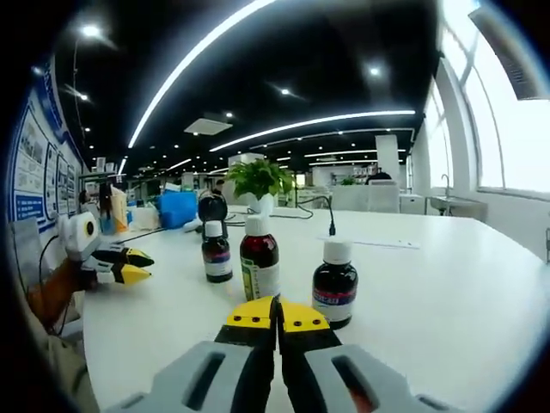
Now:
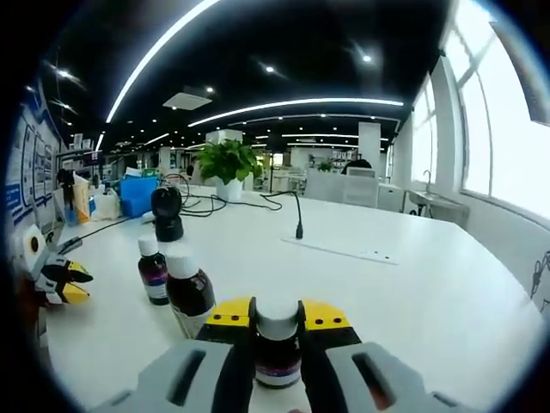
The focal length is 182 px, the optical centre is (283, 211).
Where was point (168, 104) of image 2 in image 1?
[189, 130]
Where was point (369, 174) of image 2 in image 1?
[390, 183]
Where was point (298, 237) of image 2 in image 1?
[331, 234]
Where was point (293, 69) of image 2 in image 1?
[307, 89]
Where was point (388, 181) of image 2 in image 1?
[409, 192]
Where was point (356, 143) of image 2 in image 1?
[375, 157]
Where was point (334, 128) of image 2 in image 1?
[352, 144]
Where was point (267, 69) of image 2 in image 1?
[282, 91]
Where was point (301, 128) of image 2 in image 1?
[320, 147]
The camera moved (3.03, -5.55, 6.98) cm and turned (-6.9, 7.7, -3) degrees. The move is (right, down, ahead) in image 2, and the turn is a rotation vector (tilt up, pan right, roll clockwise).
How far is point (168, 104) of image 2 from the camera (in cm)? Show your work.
Match in image 1: (189, 130)
Lens distortion: too large to triangulate
Estimated depth: about 320.4 cm
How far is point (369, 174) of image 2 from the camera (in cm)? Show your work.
Match in image 1: (390, 183)
Lens distortion: too large to triangulate
Estimated depth: about 213.3 cm
